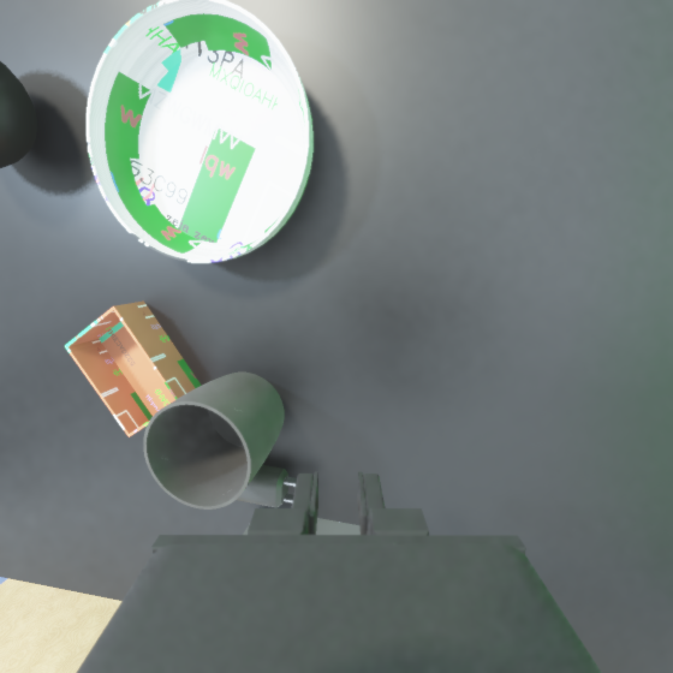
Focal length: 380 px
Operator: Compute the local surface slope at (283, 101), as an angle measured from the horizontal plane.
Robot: roughly 1 deg
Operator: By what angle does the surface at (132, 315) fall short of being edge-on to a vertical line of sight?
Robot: roughly 0 deg
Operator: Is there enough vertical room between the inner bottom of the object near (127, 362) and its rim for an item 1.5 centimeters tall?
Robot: yes
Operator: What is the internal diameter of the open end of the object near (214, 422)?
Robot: roughly 5.8 centimeters
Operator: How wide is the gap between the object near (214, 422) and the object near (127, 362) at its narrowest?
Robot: roughly 0.3 centimeters
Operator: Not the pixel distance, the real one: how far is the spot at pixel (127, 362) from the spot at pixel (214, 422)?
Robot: roughly 7.5 centimeters
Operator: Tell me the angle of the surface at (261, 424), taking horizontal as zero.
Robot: roughly 88 deg
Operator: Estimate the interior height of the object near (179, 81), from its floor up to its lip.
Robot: roughly 2.7 centimeters
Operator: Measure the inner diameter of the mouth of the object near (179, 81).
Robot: roughly 12.2 centimeters
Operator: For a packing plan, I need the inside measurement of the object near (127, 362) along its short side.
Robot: roughly 4.5 centimeters
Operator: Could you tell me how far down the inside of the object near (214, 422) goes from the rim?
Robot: roughly 5.7 centimeters
